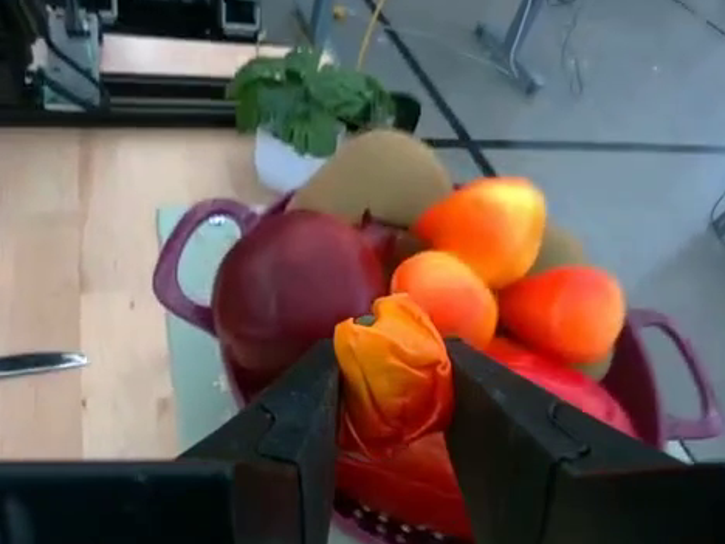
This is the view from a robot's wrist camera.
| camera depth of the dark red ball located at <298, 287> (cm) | 11.9 |
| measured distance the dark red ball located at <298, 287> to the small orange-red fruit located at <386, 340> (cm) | 3.5 |
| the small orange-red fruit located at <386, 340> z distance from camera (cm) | 9.1 |
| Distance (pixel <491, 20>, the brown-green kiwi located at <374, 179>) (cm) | 356.8 |
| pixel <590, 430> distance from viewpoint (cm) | 6.7 |
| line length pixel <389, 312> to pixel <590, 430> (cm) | 4.2 |
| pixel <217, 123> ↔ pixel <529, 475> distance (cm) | 54.4 |
